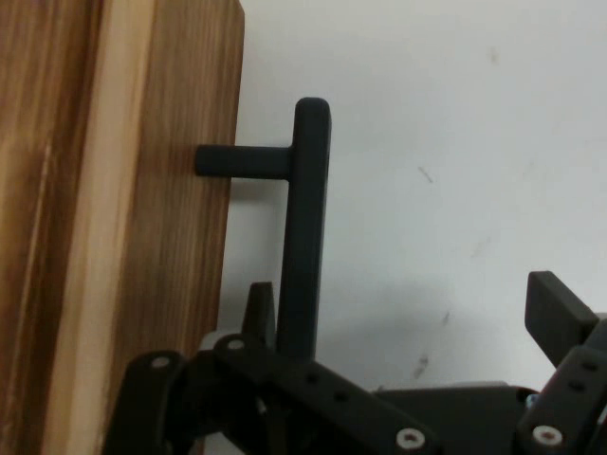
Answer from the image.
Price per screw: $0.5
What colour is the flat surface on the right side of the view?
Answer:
White or pale grey
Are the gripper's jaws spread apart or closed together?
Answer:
Spread apart
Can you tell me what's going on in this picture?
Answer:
A black gripper with its jaws apart is next to a black handle fixed to a piece of brown wood, above a pale, scuffed surface.
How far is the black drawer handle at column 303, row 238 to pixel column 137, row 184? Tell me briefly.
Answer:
Roughly 6.4 cm.
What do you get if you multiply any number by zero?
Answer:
Any number multiplied by zero gives zero.
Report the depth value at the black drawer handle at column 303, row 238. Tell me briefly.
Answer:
About 21.8 cm from the camera.
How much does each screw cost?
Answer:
$0.5
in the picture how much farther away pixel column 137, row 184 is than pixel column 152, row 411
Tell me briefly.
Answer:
Around 7.8 cm deeper.
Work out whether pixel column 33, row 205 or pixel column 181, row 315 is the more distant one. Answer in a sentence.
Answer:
Pixel column 181, row 315 is the farther one.
